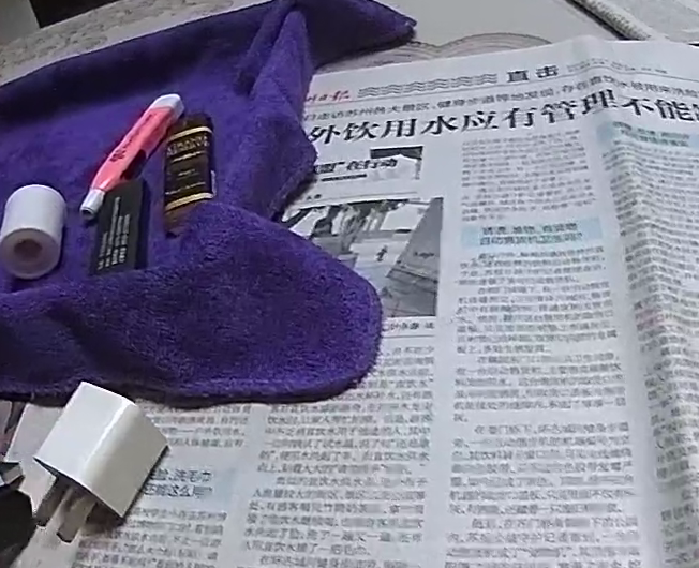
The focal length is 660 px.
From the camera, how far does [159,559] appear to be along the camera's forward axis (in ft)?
0.546

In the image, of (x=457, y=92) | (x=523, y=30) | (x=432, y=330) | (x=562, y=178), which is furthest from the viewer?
(x=523, y=30)

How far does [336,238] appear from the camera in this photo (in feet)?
0.788

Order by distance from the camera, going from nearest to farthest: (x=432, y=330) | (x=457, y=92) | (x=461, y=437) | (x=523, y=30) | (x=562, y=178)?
(x=461, y=437)
(x=432, y=330)
(x=562, y=178)
(x=457, y=92)
(x=523, y=30)

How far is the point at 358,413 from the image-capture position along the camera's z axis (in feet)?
0.611

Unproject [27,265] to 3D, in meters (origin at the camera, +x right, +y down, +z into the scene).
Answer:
(-0.136, -0.012, 0.258)

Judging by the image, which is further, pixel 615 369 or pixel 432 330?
pixel 432 330

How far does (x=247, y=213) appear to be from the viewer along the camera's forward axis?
0.199 metres

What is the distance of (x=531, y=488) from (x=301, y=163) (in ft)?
0.511

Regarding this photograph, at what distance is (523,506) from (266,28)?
0.847 ft

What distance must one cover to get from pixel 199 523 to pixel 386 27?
26.8 cm

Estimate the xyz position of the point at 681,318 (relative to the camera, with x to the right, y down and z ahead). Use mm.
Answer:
(98, 8, 179)

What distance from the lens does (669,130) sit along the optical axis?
0.794ft

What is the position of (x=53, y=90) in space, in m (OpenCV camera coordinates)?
(-0.181, -0.124, 0.366)

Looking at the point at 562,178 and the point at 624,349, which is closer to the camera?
the point at 624,349

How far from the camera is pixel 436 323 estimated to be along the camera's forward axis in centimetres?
20.3

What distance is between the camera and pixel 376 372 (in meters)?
0.194

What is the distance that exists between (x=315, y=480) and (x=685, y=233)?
0.145 meters

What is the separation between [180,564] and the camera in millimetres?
164

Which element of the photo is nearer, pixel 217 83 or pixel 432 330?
pixel 432 330

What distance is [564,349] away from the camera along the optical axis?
0.186 metres

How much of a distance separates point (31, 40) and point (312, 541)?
1.927 feet

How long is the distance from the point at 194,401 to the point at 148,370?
0.018 m
